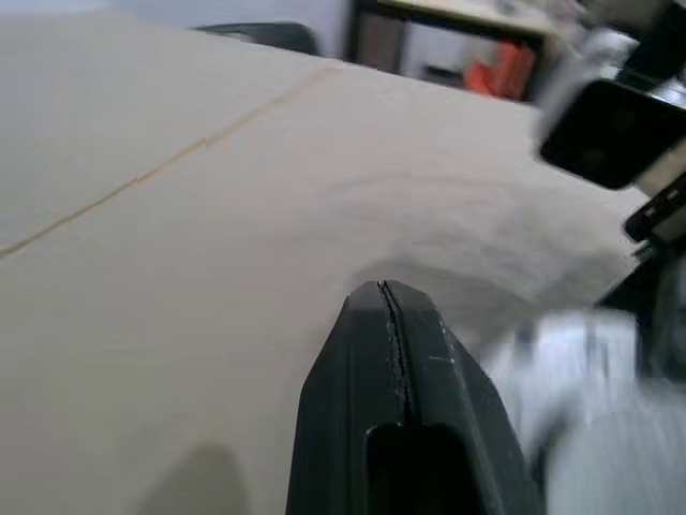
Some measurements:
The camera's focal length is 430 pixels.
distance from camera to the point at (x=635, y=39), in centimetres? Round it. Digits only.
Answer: 13
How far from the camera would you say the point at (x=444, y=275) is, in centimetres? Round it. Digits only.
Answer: 21
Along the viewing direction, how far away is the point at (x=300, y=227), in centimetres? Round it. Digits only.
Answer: 23
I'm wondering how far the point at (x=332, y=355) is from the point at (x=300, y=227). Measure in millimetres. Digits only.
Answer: 160
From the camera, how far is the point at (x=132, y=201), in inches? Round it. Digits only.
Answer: 9
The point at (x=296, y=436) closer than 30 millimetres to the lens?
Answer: No.
